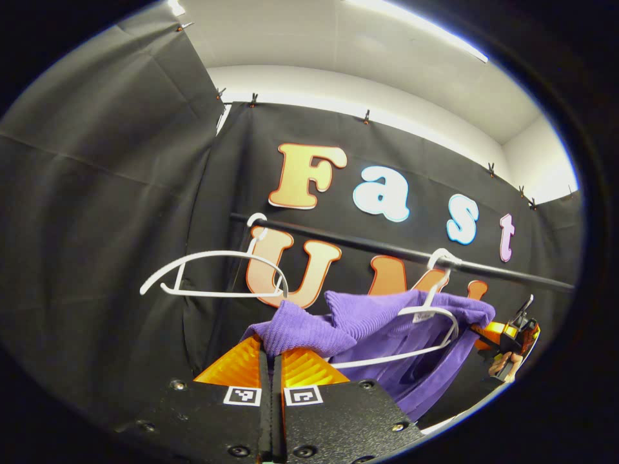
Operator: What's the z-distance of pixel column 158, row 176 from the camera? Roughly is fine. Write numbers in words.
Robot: Five hundred seventeen millimetres.
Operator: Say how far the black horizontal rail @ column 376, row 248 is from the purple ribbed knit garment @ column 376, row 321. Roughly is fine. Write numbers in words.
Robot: One hundred thirty-eight millimetres.
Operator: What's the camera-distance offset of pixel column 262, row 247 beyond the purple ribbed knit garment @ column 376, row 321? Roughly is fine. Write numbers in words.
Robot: Five hundred fourteen millimetres.
